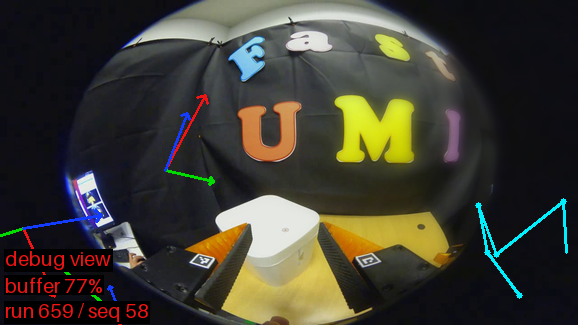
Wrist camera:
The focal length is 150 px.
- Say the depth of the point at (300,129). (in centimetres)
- 56.9 cm
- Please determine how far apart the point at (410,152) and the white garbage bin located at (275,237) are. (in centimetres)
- 58.2 cm
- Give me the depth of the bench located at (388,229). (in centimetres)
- 48.0 cm
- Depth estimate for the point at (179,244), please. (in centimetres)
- 61.7 cm
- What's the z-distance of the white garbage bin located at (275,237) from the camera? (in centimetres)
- 24.7 cm
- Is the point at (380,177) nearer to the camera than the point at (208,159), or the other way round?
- the point at (380,177)
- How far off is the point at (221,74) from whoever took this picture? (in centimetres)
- 64.8 cm
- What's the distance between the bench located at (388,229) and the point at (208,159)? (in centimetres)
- 106.3 cm
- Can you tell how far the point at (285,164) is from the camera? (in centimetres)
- 62.7 cm
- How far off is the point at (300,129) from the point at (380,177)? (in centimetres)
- 39.7 cm
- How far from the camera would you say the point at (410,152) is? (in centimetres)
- 42.0 cm
